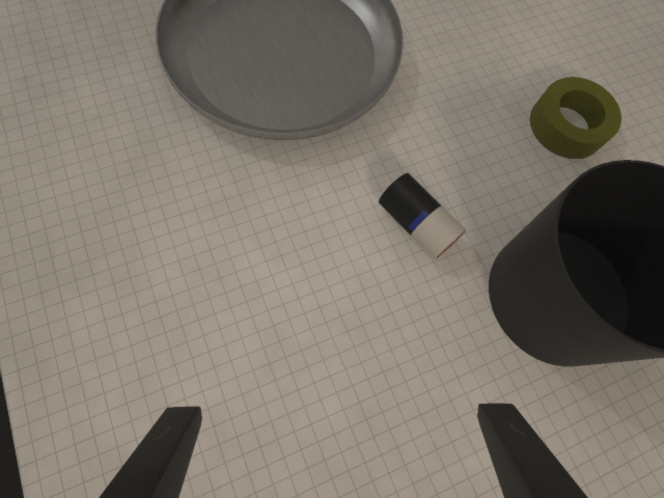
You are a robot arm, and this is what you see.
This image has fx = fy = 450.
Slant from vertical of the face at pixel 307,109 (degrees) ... 90
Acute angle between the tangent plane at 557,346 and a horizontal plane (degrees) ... 87
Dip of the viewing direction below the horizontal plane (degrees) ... 69
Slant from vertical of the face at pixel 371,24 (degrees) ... 63
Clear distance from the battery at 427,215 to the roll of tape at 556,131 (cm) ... 10.0
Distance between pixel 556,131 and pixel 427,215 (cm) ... 11.7
